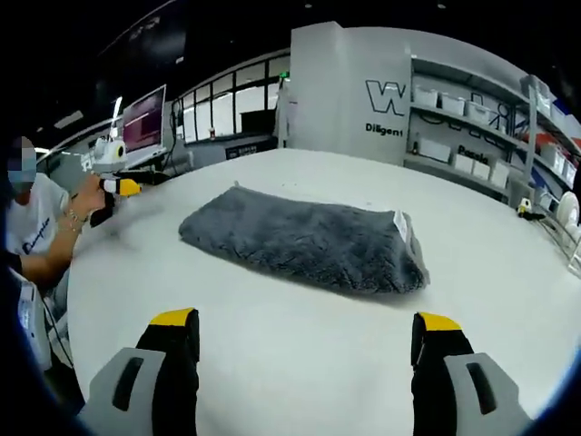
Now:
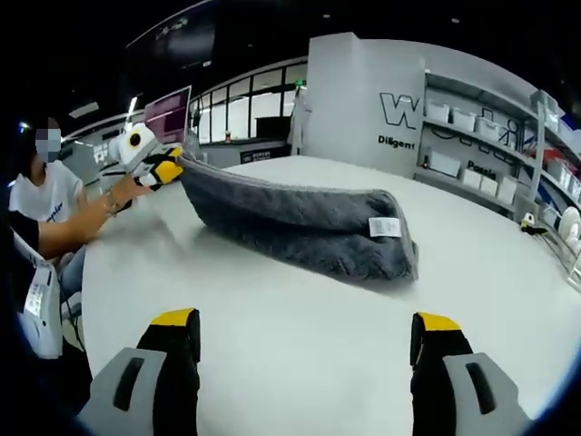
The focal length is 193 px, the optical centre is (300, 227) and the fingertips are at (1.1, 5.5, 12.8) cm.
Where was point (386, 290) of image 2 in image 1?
[396, 301]
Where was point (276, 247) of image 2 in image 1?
[268, 254]
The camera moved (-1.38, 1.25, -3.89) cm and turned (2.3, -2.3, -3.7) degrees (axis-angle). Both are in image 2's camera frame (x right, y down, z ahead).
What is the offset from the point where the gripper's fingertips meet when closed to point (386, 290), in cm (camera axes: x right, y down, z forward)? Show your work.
Match in image 1: (396, 301)
Lens distortion: large, but it has little effect on this depth
Corrected for the turn = (396, 301) rotated by (-2.3, 2.3, 3.7) degrees = (402, 318)
Parallax in y = 318 - 290 = 28 px
Pixels from centre = 318 - 227 = 91 px
Depth = (focal length · move down - pixels from centre · move ahead) / parallax = (193 · 1.25 - 91 · (-3.89)) / 28 = (241.25 - (-353.99)) / 28 = 595.24 / 28 = 21.3 cm
Right of the camera ≈ 10.7 cm
Down from the camera ≈ 7.8 cm
From the fingertips = (right, down, depth) - fingertips = (10.7, 7.8, 21.3) - (1.1, 5.5, 12.8) = (9.6, 2.3, 8.5) cm
Between the fingers? no
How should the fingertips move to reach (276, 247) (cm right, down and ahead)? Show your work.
Match in image 1: (268, 254)
Lens distortion: small
Corrected for the turn = (268, 254) rotated by (-2.3, 2.3, 3.7) degrees = (274, 260)
Parallax in y = 260 - 247 = 13 px
Pixels from centre = 260 - 227 = 33 px
Depth = (focal length · move down - pixels from centre · move ahead) / parallax = (193 · 1.25 - 33 · (-3.89)) / 13 = (241.25 - (-128.37)) / 13 = 369.62 / 13 = 28.4 cm
Right of the camera = (x - centre x) · depth / focal length = (276 - 300) · 28.4 / 193 = -3.5 cm
Down from the camera = (y - centre y) · depth / focal length = (247 - 227) · 28.4 / 193 = 2.9 cm
From the fingertips = (right, down, depth) - fingertips = (-3.5, 2.9, 28.4) - (1.1, 5.5, 12.8) = (-4.6, -2.6, 15.6) cm
Between the fingers? no
